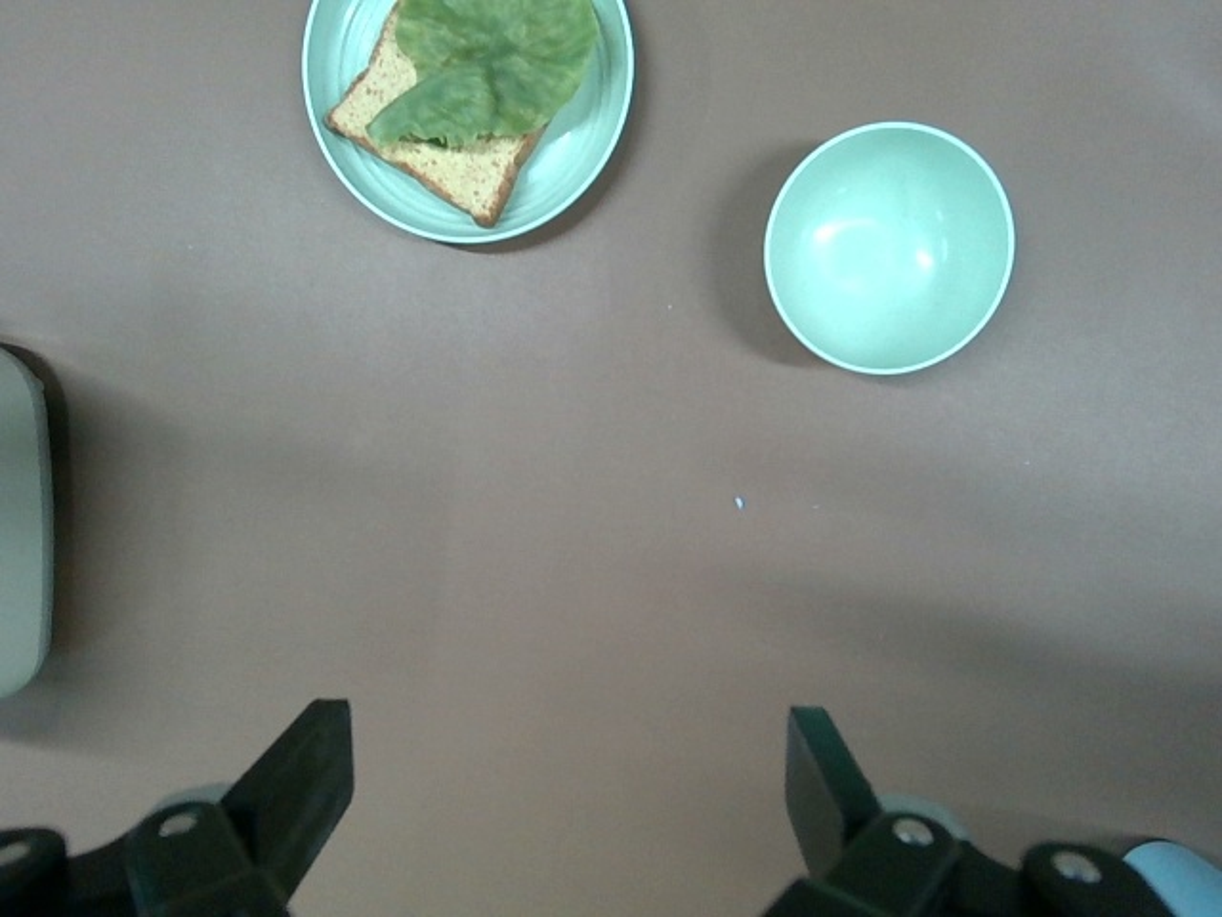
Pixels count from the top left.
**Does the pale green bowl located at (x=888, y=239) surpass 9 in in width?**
no

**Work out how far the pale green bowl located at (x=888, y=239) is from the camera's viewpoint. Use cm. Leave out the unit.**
44.4

